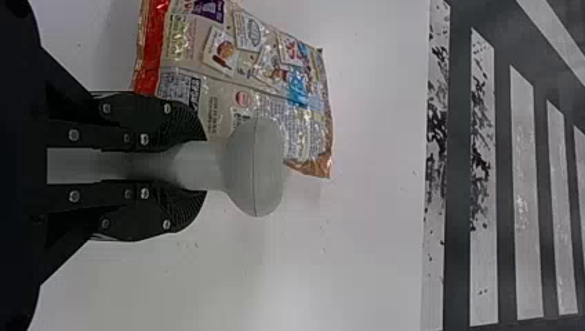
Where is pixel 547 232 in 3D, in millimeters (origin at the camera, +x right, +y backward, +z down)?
(2445, -2907, 669)

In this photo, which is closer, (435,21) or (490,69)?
(435,21)

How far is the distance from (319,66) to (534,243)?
3.275 metres

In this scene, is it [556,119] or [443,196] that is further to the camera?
[556,119]

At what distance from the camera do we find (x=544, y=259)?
2801 mm

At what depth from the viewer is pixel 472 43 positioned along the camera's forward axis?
2.406 metres

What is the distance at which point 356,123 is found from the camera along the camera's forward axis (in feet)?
1.460

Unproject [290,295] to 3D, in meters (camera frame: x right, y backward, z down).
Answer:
(-0.008, -0.352, 0.155)

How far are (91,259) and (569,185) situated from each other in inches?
182.65

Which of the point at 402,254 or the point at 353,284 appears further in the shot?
the point at 402,254

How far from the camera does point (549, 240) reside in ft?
9.617

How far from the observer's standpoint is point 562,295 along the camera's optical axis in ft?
9.685

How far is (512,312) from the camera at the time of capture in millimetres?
2307

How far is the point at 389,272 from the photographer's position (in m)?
0.452

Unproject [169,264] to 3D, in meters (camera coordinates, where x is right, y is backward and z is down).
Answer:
(-0.121, -0.282, 0.094)

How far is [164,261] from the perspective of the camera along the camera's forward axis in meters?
0.280

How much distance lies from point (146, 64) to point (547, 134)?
410.7 centimetres

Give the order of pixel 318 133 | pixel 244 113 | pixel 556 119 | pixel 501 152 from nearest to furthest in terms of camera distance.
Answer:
pixel 244 113, pixel 318 133, pixel 501 152, pixel 556 119

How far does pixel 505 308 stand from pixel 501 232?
56.5 centimetres

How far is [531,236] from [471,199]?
112.1cm

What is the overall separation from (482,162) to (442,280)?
1017 millimetres

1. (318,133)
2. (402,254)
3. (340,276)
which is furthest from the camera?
(402,254)

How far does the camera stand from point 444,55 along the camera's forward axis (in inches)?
83.85
